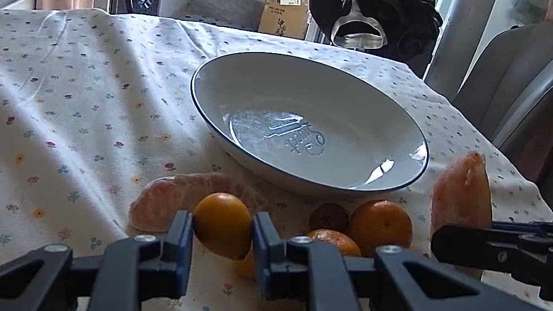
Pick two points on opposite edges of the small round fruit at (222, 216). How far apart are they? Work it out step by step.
Real size ~ 2.3 cm
Edge pixels: (222, 193), (222, 255)
Size in the image = 255 - 193 = 62 px
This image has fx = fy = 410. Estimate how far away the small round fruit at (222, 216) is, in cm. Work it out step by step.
Distance from the camera = focal length * real size / size in the image = 410 * 2.3 / 62 = 15.2 cm
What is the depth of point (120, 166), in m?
0.280
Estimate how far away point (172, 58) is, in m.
0.444
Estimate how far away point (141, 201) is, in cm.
23.6
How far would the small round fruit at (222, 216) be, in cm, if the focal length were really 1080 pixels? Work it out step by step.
Distance from the camera = focal length * real size / size in the image = 1080 * 2.3 / 62 = 40.1 cm
